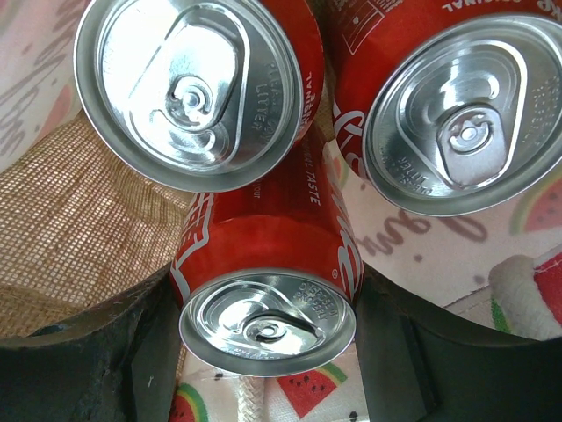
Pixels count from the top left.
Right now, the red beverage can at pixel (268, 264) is 2.4 in from the gripper tips.
